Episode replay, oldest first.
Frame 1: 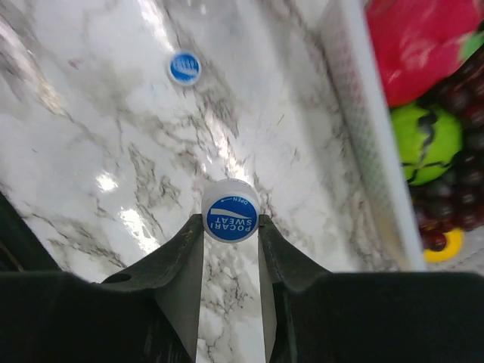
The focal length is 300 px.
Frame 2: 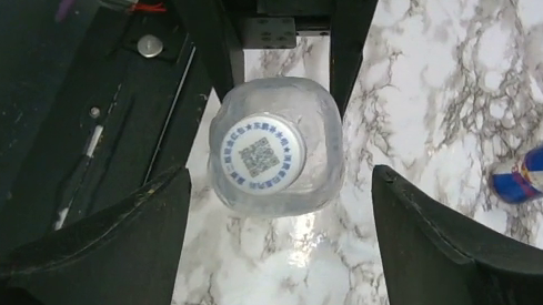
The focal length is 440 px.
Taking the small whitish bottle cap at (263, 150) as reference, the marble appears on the right side in the photo.
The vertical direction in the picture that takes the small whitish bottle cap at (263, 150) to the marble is up.
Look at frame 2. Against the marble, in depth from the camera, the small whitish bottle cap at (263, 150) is closer.
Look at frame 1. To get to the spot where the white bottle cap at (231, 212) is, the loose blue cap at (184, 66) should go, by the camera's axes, 45 mm to the right, 114 mm down and 116 mm back.
